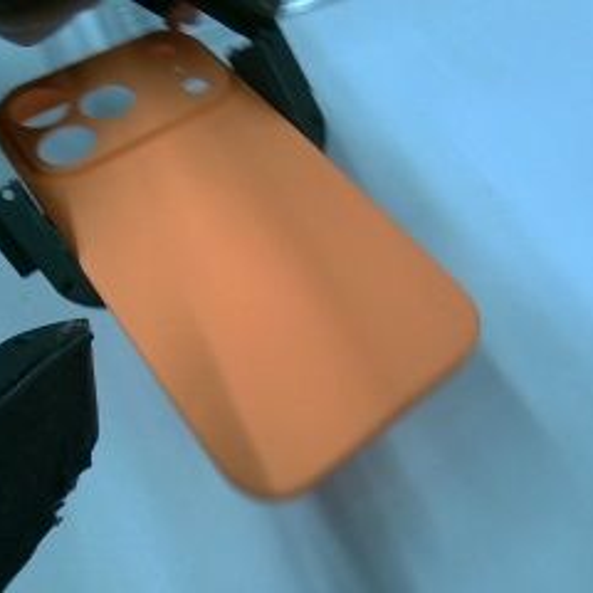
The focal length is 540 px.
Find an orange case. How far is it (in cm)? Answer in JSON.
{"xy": [297, 322], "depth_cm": 13.5}
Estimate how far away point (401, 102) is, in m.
0.267
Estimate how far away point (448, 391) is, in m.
0.190
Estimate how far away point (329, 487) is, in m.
0.176
